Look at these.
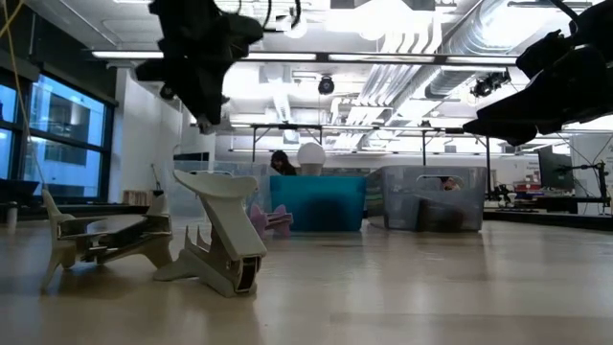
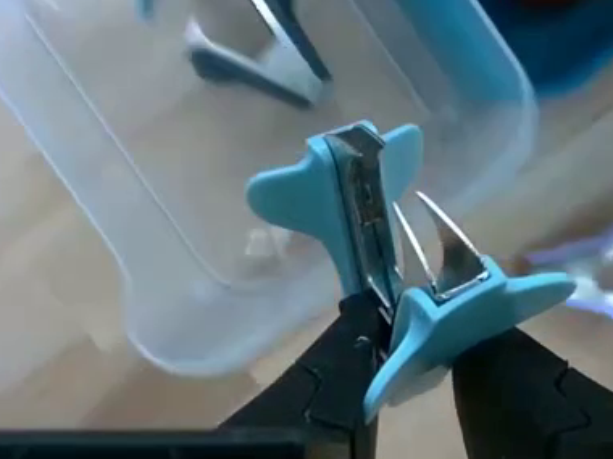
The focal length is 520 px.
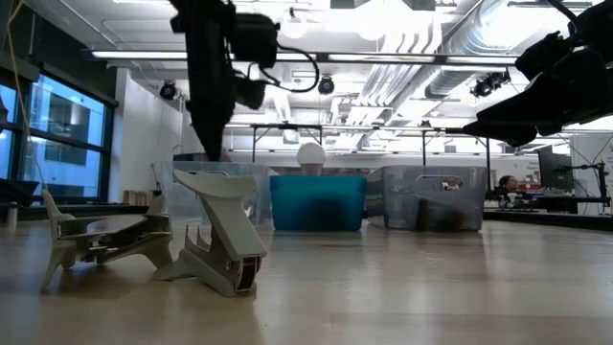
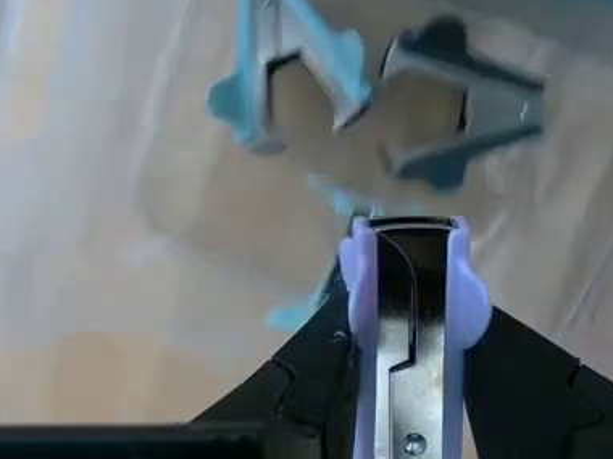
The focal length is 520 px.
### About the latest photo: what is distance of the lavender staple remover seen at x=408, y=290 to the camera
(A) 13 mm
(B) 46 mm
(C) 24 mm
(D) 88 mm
(D) 88 mm

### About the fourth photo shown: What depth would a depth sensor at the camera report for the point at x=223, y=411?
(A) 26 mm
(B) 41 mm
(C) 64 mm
(C) 64 mm

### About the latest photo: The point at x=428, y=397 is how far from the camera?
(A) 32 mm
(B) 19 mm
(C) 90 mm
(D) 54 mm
(C) 90 mm

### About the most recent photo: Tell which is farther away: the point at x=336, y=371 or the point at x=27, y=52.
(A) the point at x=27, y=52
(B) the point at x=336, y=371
(A) the point at x=27, y=52

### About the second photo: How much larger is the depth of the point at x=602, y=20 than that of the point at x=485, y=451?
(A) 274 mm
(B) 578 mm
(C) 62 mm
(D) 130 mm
(D) 130 mm

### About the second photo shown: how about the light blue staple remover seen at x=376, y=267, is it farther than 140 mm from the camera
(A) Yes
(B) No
(B) No

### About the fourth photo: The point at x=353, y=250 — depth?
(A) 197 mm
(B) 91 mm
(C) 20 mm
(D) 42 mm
(B) 91 mm

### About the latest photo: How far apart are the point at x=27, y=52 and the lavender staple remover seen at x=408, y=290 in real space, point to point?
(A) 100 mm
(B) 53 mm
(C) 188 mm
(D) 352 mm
(C) 188 mm

